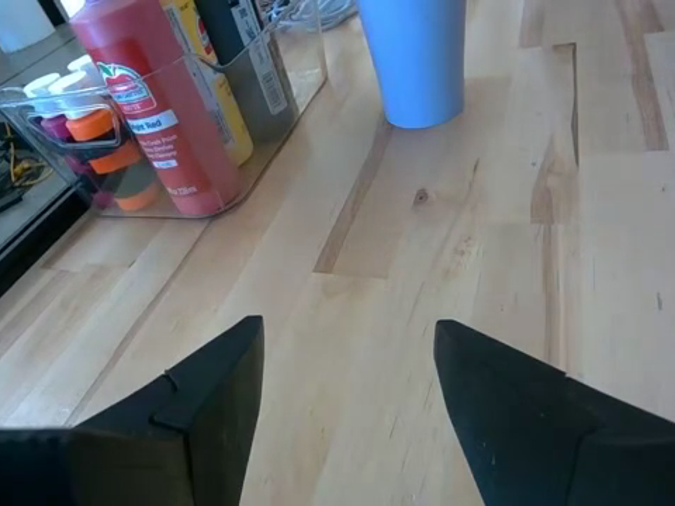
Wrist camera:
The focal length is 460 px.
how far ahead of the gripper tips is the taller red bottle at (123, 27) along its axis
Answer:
Approx. 6 inches.
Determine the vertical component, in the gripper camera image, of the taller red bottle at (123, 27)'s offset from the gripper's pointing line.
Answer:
Up: 3 inches.
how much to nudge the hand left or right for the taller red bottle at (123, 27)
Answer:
Left: 4 inches.
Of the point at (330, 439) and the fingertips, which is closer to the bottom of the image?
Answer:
The point at (330, 439).
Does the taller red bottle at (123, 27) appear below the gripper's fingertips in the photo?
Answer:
No.
